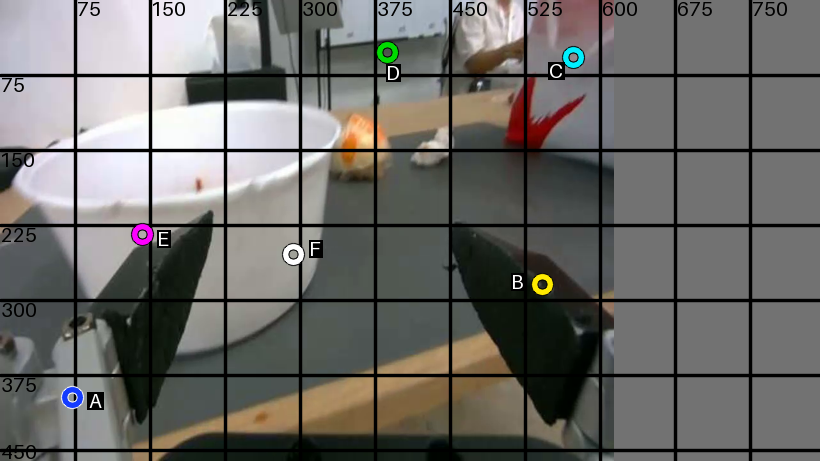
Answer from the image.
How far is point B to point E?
166 mm
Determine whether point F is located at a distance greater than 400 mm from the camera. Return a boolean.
False
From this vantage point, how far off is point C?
380 mm
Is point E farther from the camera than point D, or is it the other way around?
Point D
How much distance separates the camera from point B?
86 mm
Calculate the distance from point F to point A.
157 mm
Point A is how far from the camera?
62 mm
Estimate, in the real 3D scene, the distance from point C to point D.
3120 mm
